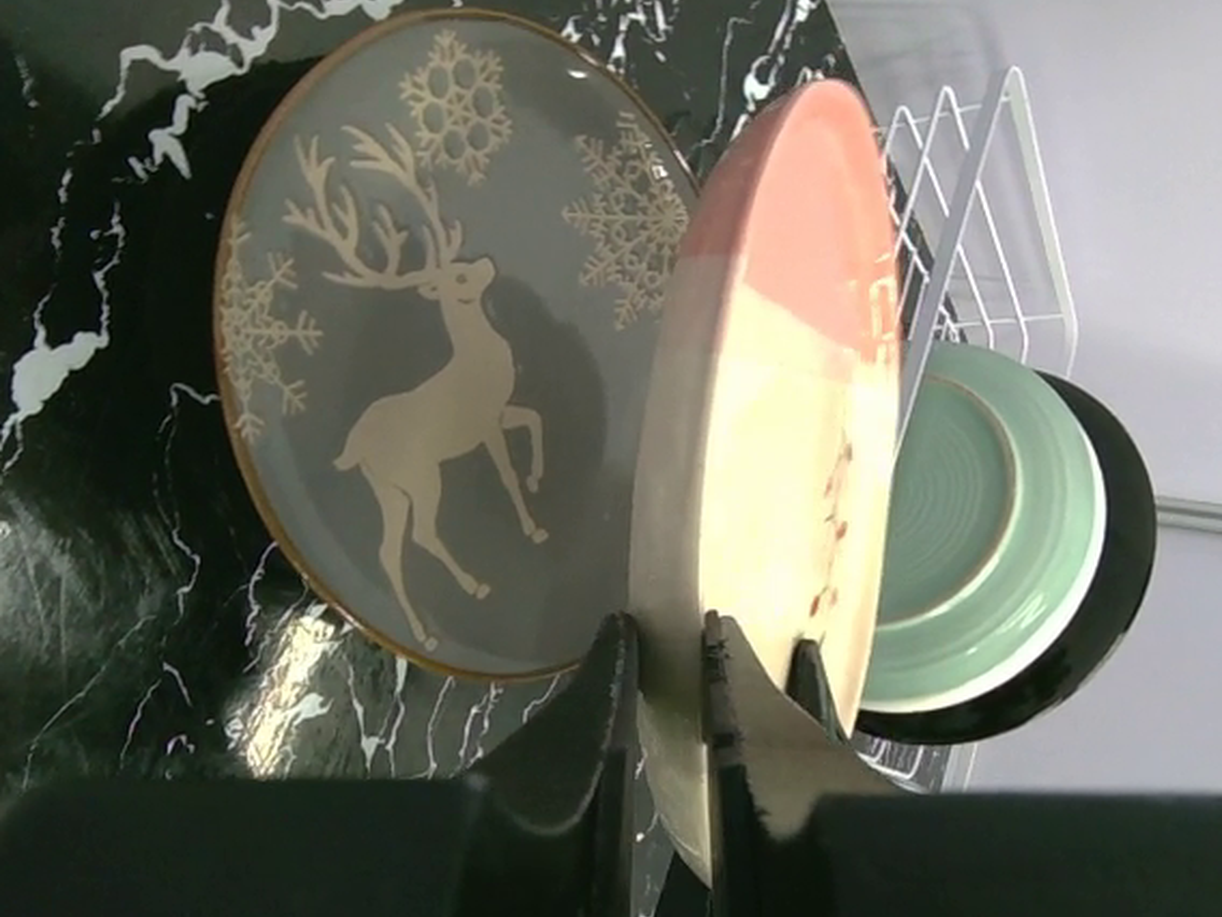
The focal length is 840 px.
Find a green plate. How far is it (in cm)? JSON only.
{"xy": [997, 504], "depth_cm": 38.6}
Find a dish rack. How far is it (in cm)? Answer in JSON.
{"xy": [982, 265], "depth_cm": 68.9}
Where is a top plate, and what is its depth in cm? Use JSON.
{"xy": [457, 222], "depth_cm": 26.3}
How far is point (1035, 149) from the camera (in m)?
0.54
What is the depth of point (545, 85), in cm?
27.8
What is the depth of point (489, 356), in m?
0.28
